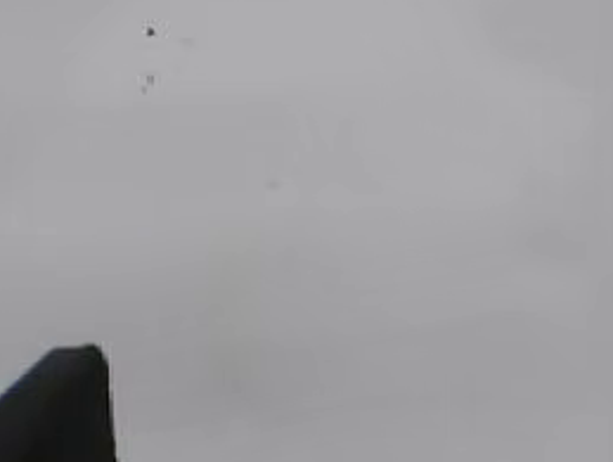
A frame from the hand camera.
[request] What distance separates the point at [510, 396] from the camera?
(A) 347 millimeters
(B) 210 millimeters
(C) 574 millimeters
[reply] A
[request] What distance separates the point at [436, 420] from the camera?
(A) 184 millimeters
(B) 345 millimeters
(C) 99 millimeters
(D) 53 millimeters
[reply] B
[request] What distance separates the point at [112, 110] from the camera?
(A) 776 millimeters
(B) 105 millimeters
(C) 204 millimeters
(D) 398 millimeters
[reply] D
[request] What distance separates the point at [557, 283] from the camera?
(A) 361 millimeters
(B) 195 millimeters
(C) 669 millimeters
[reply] A
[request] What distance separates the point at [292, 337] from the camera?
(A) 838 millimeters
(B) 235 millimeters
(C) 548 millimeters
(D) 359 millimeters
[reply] D
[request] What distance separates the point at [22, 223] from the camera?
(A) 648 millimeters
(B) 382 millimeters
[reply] B
